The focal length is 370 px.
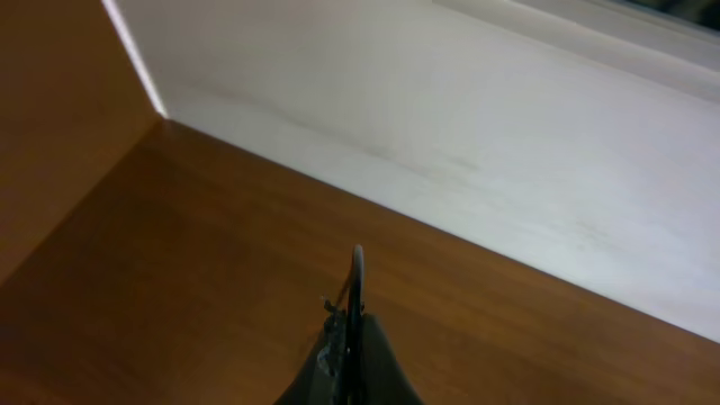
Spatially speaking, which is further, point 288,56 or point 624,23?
point 288,56

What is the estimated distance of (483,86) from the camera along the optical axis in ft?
1.282

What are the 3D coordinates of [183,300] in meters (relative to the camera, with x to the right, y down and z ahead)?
(-0.249, 0.138, 0.513)

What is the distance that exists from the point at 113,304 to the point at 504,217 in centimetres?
57.2

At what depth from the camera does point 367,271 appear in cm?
57.7

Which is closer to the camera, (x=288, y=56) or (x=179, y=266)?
(x=288, y=56)

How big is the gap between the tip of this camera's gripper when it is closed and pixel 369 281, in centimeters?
48.2

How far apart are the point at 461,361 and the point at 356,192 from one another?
31.6 cm

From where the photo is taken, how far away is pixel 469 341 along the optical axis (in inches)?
21.41

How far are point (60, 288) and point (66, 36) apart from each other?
332 millimetres

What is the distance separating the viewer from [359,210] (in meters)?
0.633

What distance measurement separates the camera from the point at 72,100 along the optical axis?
0.491m

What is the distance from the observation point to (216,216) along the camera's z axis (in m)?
0.586

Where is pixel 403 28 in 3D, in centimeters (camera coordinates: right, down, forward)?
(4.4, -18.0, 37.4)

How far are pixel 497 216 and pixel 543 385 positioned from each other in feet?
0.831

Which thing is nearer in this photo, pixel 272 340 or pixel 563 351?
pixel 272 340

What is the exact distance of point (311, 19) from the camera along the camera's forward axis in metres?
0.406

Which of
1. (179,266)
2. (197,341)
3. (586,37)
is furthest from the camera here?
(179,266)

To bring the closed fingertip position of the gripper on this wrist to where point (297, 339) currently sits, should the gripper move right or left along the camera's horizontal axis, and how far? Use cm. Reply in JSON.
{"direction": "left", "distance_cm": 8.7}

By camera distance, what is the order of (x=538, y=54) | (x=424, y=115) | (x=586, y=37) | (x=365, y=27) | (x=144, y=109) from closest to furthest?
(x=586, y=37) → (x=538, y=54) → (x=365, y=27) → (x=424, y=115) → (x=144, y=109)

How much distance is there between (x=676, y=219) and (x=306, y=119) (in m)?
0.492

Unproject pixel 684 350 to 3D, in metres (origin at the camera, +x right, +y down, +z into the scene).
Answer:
(0.526, 0.239, 0.587)

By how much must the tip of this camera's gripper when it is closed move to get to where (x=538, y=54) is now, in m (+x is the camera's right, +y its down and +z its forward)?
(0.169, -0.174, 0.247)

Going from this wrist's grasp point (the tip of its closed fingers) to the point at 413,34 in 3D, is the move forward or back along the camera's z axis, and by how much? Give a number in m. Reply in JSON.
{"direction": "forward", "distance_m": 0.279}

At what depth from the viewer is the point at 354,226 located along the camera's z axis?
616 millimetres

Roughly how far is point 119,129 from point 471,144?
549mm

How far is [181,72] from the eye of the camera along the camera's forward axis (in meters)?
0.558
